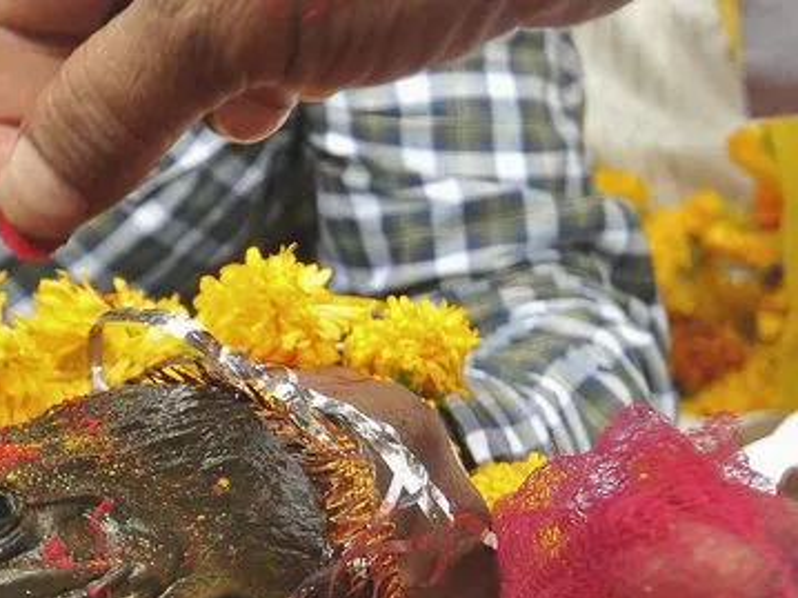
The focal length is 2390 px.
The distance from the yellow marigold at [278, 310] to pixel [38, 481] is ten centimetres.
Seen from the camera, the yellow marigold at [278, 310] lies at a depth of fifty-two centimetres.
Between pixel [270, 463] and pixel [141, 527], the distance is three centimetres.
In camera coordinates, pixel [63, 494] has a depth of forty-four centimetres.
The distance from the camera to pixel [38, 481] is forty-four centimetres.
